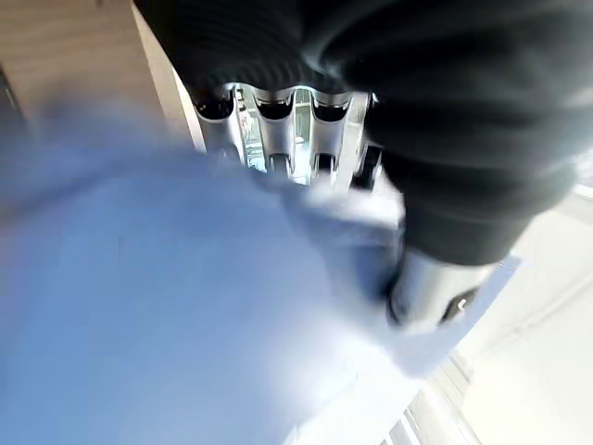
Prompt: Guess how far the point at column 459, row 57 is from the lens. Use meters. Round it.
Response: 0.04 m

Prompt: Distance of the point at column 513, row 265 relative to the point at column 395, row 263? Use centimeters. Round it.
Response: 11 cm

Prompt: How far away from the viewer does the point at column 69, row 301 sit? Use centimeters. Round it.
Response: 9 cm

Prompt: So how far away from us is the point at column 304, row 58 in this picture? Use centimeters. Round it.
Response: 6 cm

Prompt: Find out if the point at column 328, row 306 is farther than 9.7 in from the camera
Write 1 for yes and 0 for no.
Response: 0

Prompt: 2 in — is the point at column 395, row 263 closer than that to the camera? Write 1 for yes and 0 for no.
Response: 0

